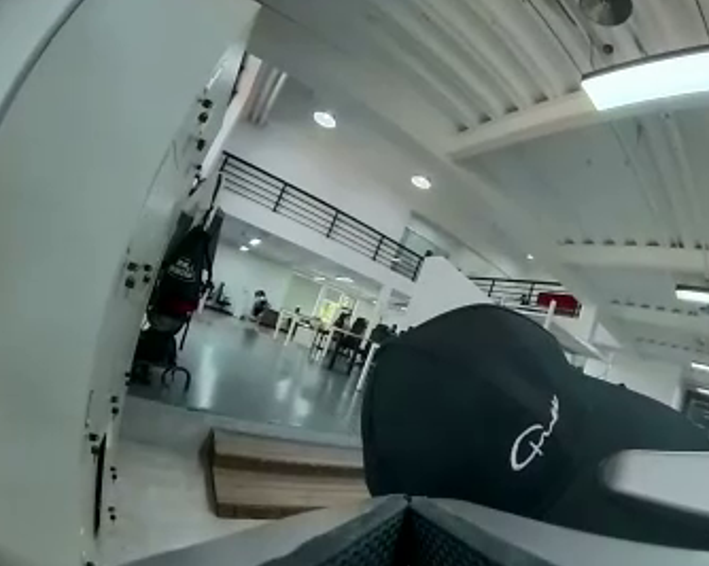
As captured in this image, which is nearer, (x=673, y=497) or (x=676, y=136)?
(x=673, y=497)

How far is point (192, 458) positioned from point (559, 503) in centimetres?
229.4

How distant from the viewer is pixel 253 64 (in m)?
5.260

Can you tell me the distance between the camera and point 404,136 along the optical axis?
242.6 centimetres

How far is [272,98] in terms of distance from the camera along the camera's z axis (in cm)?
634.7

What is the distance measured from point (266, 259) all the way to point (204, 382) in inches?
231.77

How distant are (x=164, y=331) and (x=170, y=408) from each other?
502 millimetres

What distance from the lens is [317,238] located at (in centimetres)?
798.5

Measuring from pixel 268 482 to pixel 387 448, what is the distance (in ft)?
6.312

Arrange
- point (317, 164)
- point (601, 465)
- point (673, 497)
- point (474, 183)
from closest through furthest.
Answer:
point (673, 497), point (601, 465), point (474, 183), point (317, 164)

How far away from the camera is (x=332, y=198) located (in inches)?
319.92

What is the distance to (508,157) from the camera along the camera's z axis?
2.490 meters

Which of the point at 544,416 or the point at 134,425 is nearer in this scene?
the point at 544,416

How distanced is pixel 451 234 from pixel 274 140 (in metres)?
5.068

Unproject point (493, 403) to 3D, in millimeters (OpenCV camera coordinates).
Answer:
(78, 67, 159)

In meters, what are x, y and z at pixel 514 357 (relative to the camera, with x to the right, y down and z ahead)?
(0.099, 0.044, 0.178)

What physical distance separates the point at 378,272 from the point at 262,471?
709.4 cm

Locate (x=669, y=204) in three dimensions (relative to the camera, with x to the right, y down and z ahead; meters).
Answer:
(2.447, -0.761, 1.852)

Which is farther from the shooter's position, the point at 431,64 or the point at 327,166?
the point at 327,166

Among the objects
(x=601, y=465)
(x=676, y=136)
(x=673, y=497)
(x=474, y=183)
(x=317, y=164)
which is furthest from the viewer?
(x=317, y=164)

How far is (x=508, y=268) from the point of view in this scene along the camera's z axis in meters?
8.234

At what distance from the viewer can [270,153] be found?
7.526m

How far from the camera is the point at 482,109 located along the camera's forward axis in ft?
7.036
